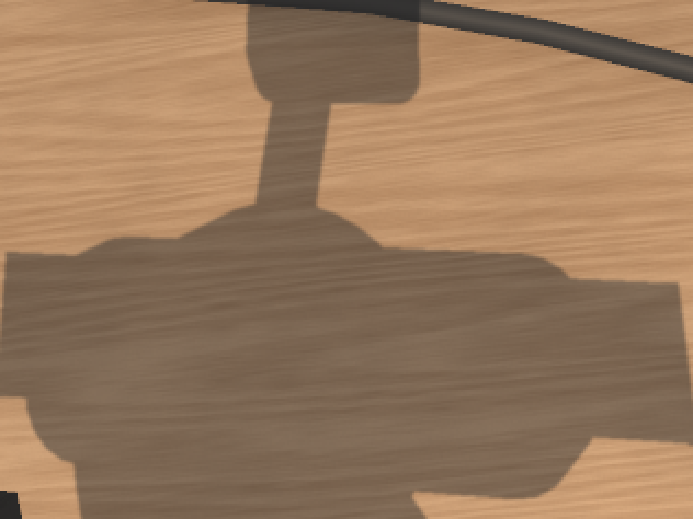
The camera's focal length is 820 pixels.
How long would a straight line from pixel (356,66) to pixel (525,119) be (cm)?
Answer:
Roughly 5.3 cm
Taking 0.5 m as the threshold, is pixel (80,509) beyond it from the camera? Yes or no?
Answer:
No
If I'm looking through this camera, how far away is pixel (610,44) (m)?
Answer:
Roughly 0.225 m
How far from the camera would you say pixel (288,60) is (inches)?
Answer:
Roughly 9.9 in
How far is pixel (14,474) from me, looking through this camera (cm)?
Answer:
Roughly 21.8 cm
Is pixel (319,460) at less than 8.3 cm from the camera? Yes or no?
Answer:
No
